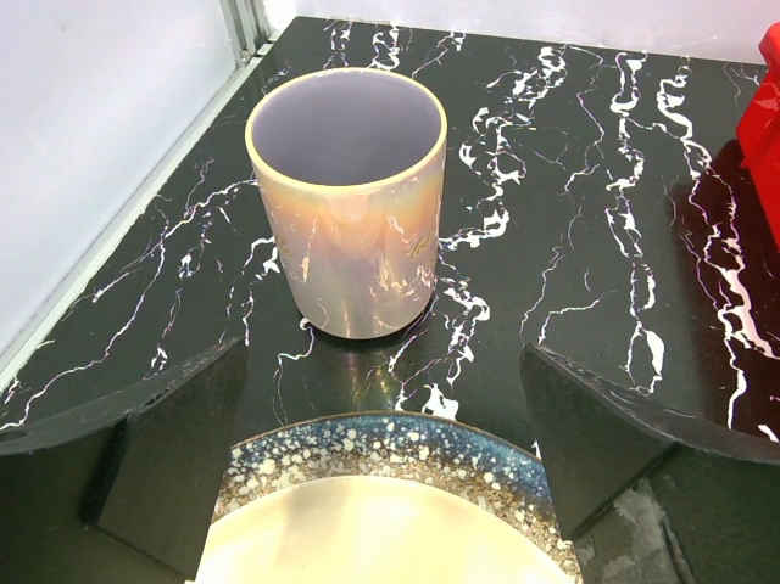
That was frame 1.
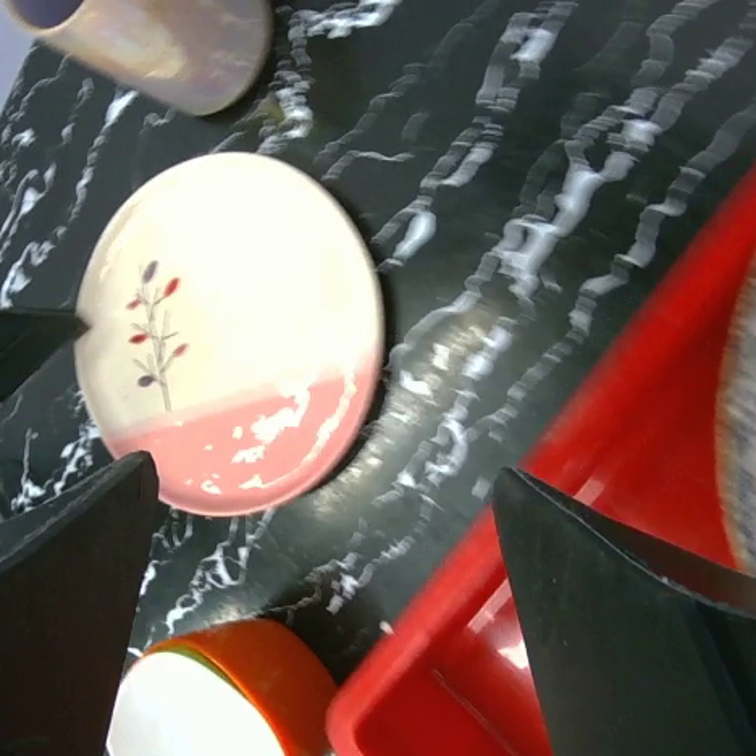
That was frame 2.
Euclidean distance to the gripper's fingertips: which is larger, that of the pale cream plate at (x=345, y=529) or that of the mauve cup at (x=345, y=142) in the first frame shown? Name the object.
the mauve cup
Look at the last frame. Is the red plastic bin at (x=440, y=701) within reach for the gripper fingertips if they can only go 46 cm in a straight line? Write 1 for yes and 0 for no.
1
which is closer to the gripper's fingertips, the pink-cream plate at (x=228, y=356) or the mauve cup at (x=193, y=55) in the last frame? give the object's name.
the pink-cream plate
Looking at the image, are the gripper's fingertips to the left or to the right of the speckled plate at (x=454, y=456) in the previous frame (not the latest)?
left
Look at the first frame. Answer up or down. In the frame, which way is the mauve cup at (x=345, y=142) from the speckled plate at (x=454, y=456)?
up
